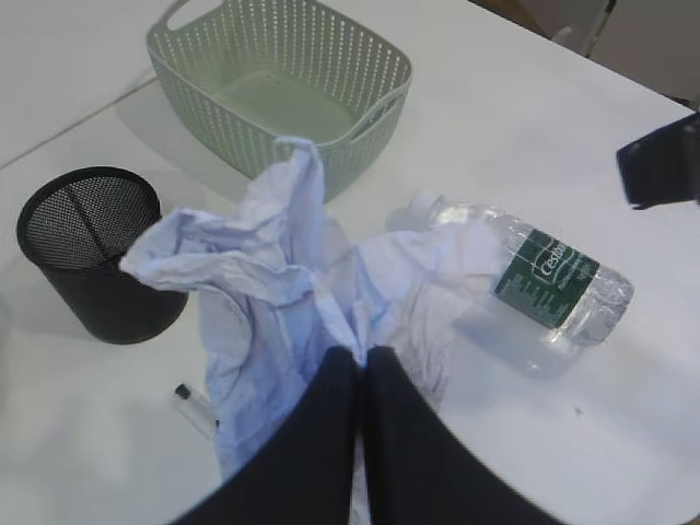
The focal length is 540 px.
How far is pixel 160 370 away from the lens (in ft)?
1.266

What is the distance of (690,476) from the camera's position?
0.366 metres

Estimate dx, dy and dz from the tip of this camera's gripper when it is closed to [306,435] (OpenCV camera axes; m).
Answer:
(-0.009, -0.003, -0.038)

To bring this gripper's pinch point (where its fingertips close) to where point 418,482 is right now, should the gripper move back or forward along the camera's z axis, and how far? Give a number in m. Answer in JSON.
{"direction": "back", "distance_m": 0.051}

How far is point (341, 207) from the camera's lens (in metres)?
0.480

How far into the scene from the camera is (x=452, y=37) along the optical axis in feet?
2.067

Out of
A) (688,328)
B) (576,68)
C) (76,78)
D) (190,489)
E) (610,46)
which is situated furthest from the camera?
(610,46)

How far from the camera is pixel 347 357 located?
0.111 m

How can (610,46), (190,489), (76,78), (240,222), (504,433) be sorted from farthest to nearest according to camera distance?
(610,46)
(76,78)
(504,433)
(190,489)
(240,222)

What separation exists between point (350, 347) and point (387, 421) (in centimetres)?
3.8

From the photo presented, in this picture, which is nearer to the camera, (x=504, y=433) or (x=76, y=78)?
(x=504, y=433)

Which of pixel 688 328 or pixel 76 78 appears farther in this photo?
pixel 76 78

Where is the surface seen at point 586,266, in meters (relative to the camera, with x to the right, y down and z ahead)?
(0.169, 0.016, 0.386)

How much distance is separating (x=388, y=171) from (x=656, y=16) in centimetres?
140.8

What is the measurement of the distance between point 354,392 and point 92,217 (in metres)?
0.340

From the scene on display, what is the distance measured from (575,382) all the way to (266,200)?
33.8cm

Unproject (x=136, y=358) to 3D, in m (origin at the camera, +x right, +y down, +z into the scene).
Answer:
(-0.154, 0.082, 0.390)

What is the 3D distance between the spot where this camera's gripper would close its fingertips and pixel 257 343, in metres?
0.033

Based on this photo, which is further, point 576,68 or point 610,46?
point 610,46

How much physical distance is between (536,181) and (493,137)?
6.5cm

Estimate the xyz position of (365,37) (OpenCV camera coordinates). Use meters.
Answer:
(0.014, -0.188, 0.491)

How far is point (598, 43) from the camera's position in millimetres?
1690

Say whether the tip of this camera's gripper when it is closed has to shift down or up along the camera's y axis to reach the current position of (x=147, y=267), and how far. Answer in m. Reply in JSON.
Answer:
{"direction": "up", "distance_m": 0.026}

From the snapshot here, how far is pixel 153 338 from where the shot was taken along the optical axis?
1.310ft

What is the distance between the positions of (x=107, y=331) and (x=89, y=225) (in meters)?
0.077

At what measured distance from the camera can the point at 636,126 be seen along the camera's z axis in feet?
1.839

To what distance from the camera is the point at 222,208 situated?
471 mm
